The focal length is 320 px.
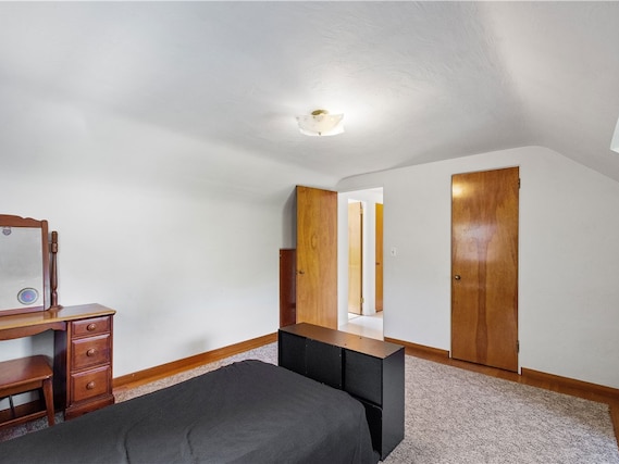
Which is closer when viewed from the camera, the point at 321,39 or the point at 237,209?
the point at 321,39

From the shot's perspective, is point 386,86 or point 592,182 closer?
point 386,86

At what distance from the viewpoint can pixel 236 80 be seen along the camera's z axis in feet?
5.97

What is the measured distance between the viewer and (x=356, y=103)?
2.16 m

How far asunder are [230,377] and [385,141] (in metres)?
2.36

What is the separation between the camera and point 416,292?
3.93 m

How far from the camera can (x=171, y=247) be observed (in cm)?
327

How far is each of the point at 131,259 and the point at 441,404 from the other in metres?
2.96

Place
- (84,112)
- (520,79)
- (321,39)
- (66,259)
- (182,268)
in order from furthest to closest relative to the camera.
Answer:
(182,268), (66,259), (84,112), (520,79), (321,39)

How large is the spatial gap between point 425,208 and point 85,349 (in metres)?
3.59

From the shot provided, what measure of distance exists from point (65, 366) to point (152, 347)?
0.88 meters

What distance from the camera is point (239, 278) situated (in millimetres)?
3919

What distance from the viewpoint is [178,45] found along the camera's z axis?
1.47 metres

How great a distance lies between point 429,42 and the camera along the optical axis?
149 centimetres

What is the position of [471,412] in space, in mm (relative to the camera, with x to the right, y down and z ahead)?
(1223, 1365, 2451)

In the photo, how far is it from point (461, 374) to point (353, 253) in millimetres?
2989

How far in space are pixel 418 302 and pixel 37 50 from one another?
12.9 feet

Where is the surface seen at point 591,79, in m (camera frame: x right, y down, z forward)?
(1.27, -0.69, 1.47)

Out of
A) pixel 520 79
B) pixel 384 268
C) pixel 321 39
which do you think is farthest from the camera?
pixel 384 268

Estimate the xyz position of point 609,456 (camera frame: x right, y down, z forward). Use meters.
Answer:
(1.81, 1.36, 1.97)

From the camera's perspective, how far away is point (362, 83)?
1872 mm

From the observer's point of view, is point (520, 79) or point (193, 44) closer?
point (193, 44)

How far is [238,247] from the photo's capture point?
3907 mm
